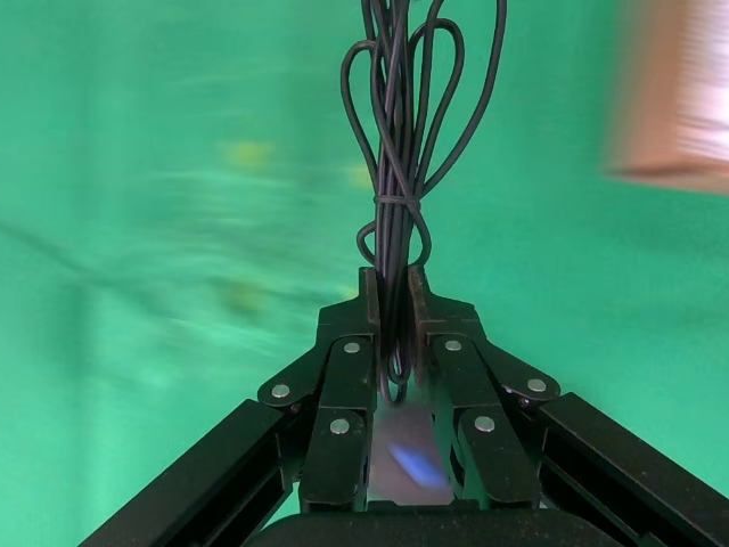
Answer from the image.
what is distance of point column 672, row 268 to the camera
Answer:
30.1 cm
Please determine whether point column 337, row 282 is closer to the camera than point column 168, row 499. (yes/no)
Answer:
No
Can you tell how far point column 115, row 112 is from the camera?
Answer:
20.3 cm
